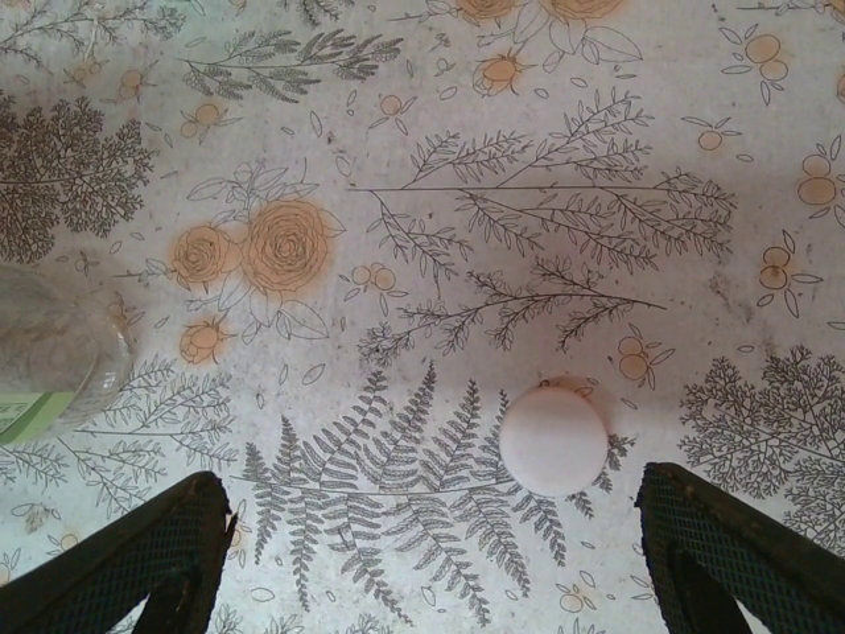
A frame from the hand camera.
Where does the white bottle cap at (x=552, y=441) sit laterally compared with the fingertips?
45 millimetres to the right, more or less.
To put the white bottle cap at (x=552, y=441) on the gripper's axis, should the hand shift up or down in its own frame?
Move the gripper down.
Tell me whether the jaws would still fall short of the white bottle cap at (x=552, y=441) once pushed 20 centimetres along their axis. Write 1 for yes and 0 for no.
0
